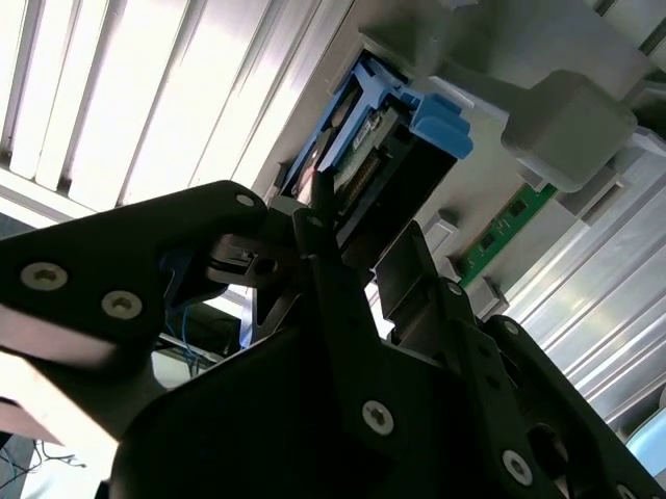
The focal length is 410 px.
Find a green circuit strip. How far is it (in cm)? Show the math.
Pixel: (528, 202)
Edges: (460, 274), (537, 191)
Span in pixels = sqrt((537 - 460)^2 + (274 - 191)^2) = 113 px
Physical span ≈ 7.5 cm
Depth = focal length * physical span / span in pixels = 410 * 7.5 / 113 = 27.2 cm
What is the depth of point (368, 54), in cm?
21.0
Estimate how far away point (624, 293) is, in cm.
32.5
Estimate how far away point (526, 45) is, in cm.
23.7
